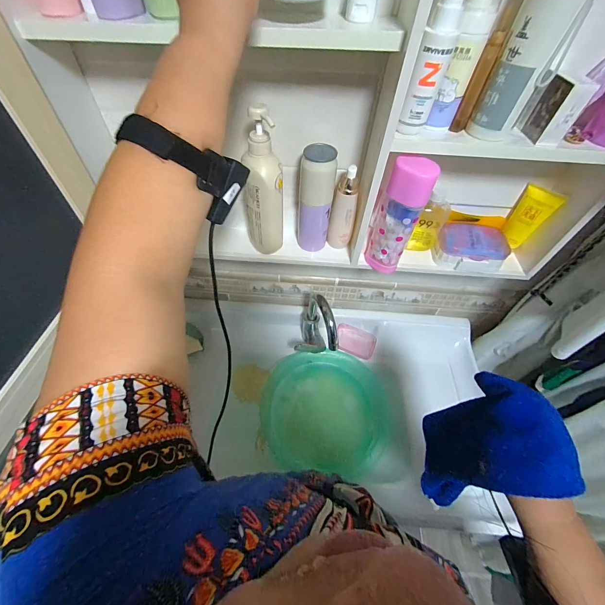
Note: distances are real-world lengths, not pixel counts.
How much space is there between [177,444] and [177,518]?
0.04 metres

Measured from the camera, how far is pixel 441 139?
423 mm

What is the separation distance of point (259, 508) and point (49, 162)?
476mm

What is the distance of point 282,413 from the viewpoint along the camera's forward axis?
793 millimetres

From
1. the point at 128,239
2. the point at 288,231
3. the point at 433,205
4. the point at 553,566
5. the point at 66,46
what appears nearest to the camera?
the point at 128,239

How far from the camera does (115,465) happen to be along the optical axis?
16.6cm

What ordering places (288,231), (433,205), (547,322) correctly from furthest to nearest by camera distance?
(547,322), (288,231), (433,205)

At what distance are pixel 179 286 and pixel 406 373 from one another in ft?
2.37

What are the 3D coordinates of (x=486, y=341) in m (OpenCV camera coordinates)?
(0.529, 0.108, 0.898)

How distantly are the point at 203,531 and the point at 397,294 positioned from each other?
0.72 metres

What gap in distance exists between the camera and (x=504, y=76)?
34.8 cm

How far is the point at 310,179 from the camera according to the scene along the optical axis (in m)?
0.48

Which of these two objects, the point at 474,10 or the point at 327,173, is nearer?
the point at 474,10

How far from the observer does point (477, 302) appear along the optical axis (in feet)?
2.76

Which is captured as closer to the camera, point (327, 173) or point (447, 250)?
point (327, 173)

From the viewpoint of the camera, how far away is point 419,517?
2.207ft

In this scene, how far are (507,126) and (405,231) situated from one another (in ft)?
0.59

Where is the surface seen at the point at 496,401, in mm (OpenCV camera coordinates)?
(219, 110, 358)

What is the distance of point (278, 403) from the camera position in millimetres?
801

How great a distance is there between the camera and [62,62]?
0.37 metres

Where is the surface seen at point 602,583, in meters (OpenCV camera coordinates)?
(0.272, 0.254, 0.302)

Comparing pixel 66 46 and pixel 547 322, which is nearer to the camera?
pixel 66 46

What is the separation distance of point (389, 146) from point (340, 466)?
2.295 feet
